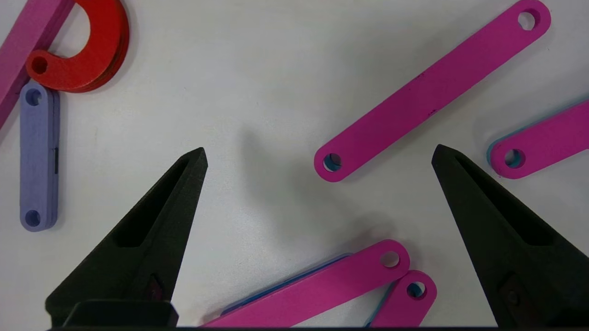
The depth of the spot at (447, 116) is 156 millimeters.
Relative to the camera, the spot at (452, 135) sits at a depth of 156 millimeters.
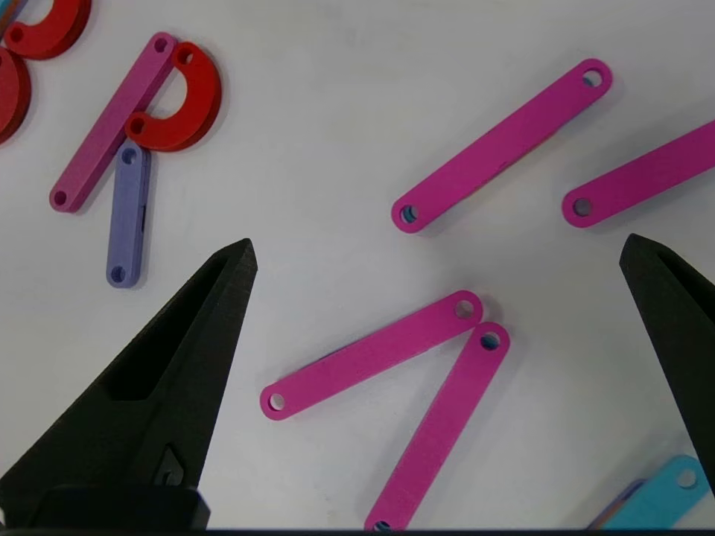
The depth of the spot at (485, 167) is 243 millimeters.
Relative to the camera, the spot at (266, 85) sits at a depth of 289 millimeters.
